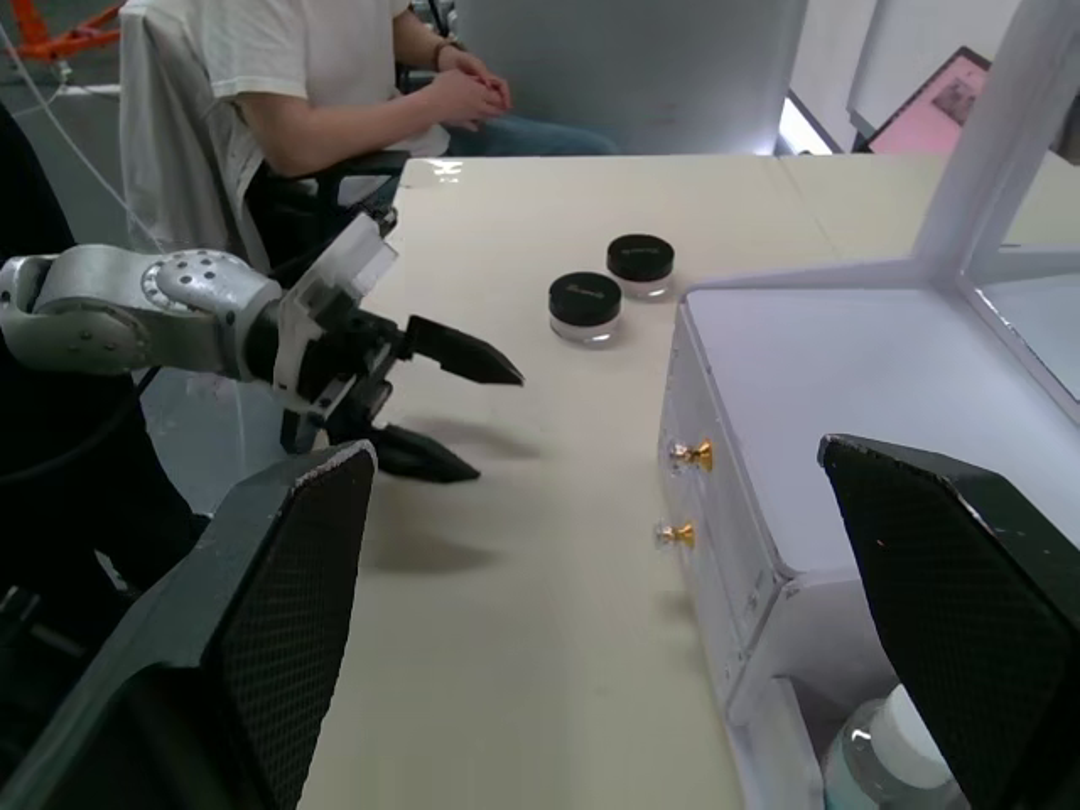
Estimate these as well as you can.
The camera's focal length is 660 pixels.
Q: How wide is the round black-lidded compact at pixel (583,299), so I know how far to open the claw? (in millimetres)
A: 49 millimetres.
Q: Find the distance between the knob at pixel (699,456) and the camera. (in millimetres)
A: 274 millimetres.
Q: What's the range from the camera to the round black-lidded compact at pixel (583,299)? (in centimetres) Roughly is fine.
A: 47 centimetres.
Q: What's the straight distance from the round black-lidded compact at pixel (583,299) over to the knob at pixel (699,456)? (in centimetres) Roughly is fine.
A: 22 centimetres.
